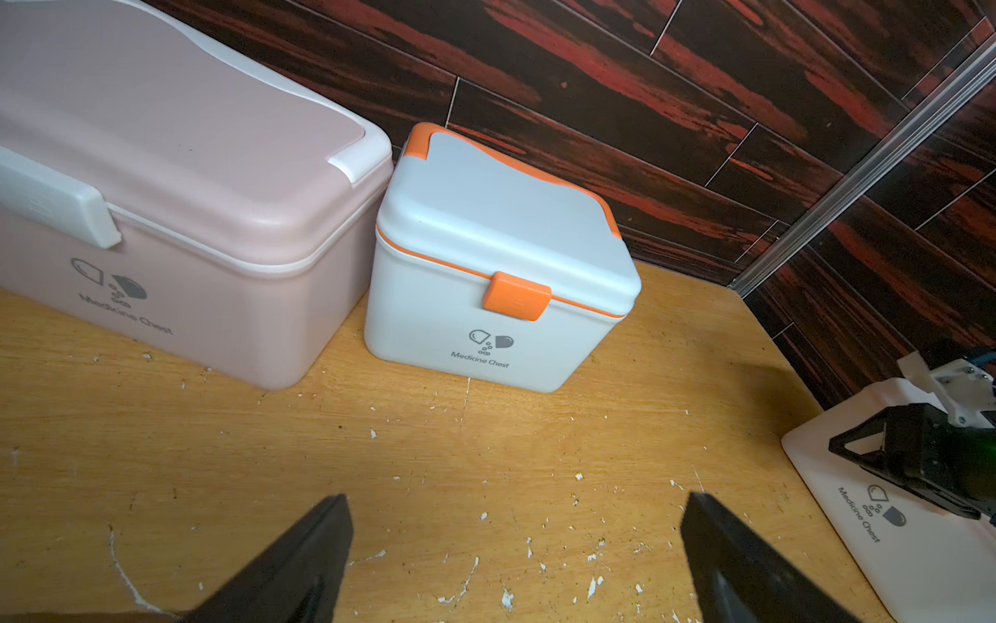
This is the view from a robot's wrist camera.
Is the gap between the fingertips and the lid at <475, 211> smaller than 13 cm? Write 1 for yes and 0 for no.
0
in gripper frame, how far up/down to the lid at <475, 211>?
up 3.8 cm
